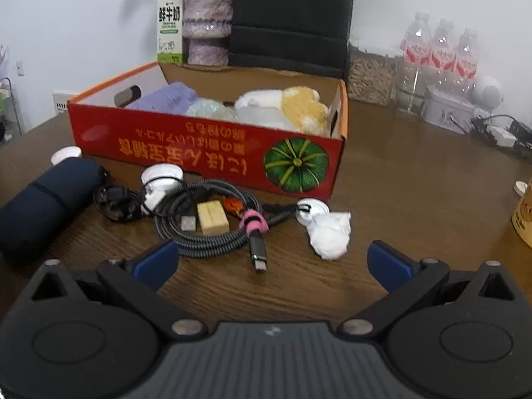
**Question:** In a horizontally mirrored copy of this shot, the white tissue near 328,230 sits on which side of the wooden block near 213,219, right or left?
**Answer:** Left.

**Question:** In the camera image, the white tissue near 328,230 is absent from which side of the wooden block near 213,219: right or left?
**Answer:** Left.

